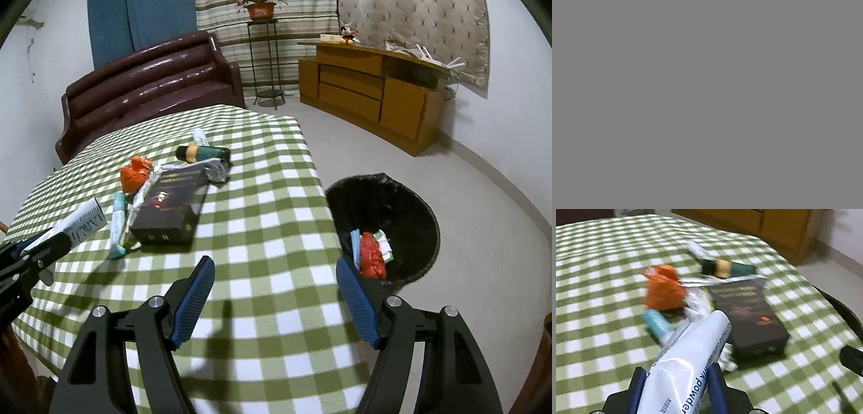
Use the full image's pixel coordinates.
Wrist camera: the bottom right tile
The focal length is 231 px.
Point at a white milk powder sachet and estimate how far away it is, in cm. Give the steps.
Position in the image: (688, 364)
Edge pixels: (648, 373), (703, 394)
Size in pixels = √((703 − 648)² + (394 − 373)²) = 59 px
Physical size ≈ 2.6 cm
Depth = focal length × physical size ÷ size in pixels = 231 × 2.6 ÷ 59 = 10.2 cm
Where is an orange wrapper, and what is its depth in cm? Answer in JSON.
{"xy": [664, 289], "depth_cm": 19.9}
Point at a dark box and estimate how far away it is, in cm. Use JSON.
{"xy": [748, 319], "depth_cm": 18.1}
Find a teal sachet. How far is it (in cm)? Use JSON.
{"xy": [658, 323], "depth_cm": 19.0}
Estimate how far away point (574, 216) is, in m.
1.512
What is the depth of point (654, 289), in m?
0.199
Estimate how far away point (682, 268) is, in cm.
28.3
